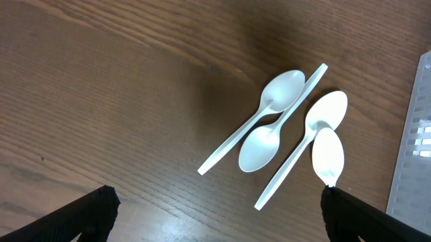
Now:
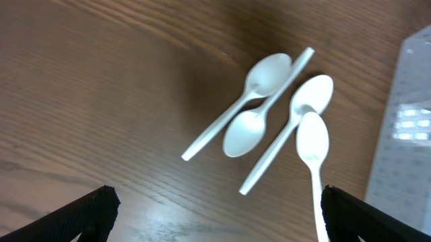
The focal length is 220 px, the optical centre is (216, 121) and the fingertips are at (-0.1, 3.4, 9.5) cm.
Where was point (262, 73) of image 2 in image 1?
[276, 89]
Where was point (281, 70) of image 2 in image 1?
[295, 86]
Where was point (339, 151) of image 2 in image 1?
[356, 167]
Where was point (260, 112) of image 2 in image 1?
[275, 128]
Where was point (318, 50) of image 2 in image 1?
[332, 66]
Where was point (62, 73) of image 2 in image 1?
[86, 90]
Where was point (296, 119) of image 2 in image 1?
[311, 134]
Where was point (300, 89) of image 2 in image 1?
[314, 105]
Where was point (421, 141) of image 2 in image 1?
out of view
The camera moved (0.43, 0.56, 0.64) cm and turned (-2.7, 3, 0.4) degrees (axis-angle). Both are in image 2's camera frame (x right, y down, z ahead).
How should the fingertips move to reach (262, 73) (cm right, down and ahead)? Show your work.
Match in image 1: (276, 89)
Lens distortion: small
Corrected for the turn = (276, 89) rotated by (2.7, -3, -0.4) degrees = (264, 78)
Disparity in y = 78 − 73 = 5 px, too small to triangulate
Estimated depth ≈ 25.4 cm
Right of the camera = (x − centre x) × depth ÷ focal length = (262 − 216) × 25.4 ÷ 220 = 5.3 cm
Down from the camera = (y − centre y) × depth ÷ focal length = (73 − 121) × 25.4 ÷ 220 = -5.5 cm
Offset = (right, down, depth) − fingertips = (5.3, -5.5, 25.4) − (-0.1, 3.4, 9.5) = (5.4, -8.9, 15.9) cm
Between the fingers? no
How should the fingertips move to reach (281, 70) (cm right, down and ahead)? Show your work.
Match in image 1: (295, 86)
Lens distortion: small
Corrected for the turn = (295, 86) rotated by (2.7, -3, -0.4) degrees = (283, 75)
Disparity in y = 75 − 70 = 5 px, too small to triangulate
Estimated depth ≈ 25.4 cm
Right of the camera = (x − centre x) × depth ÷ focal length = (281 − 216) × 25.4 ÷ 220 = 7.5 cm
Down from the camera = (y − centre y) × depth ÷ focal length = (70 − 121) × 25.4 ÷ 220 = -5.9 cm
Offset = (right, down, depth) − fingertips = (7.5, -5.9, 25.4) − (-0.1, 3.4, 9.5) = (7.6, -9.3, 15.9) cm
Between the fingers? no
